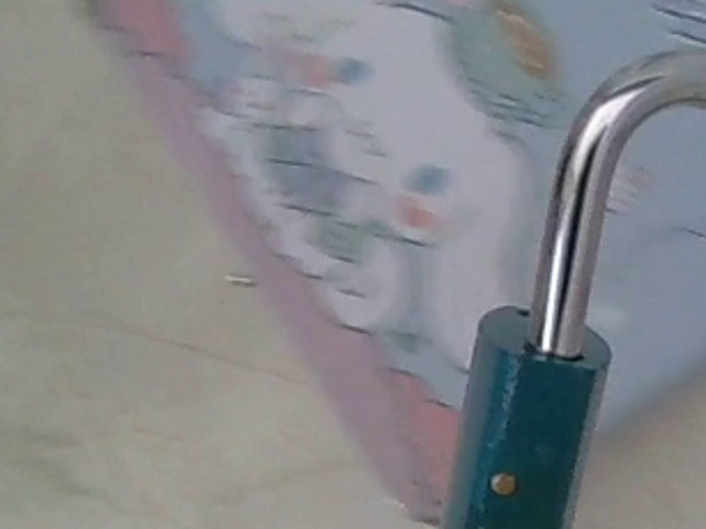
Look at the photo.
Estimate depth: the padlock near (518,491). 7.1 cm
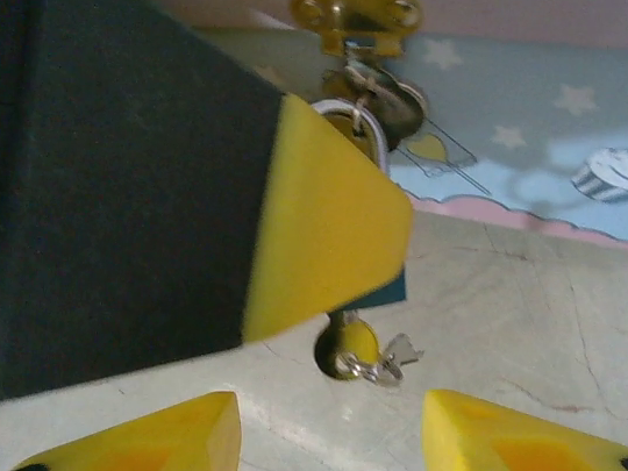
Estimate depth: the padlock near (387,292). 9.0 cm
